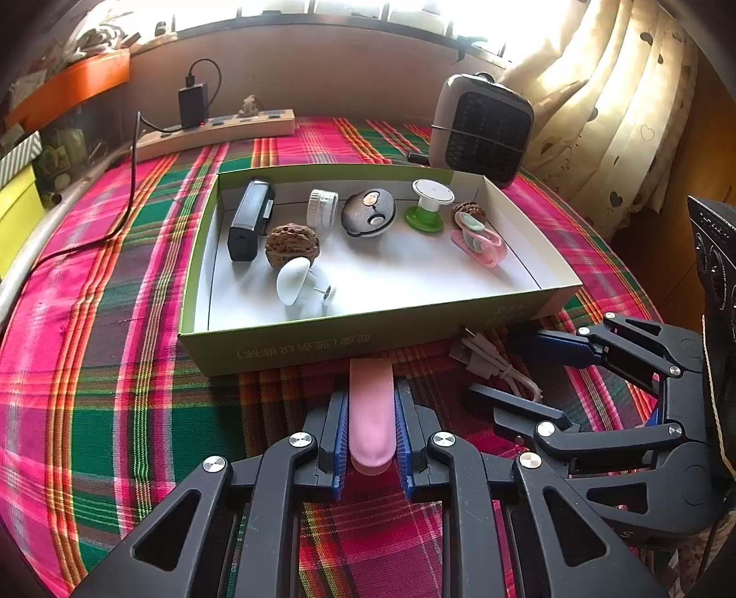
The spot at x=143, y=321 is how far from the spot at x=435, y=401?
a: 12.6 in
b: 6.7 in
b: 6.7 in
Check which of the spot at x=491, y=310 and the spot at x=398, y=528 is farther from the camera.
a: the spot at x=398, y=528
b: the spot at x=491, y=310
b: the spot at x=491, y=310
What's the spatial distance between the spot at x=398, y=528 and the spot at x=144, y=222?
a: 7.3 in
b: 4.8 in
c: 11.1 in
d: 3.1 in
c: 11.1 in
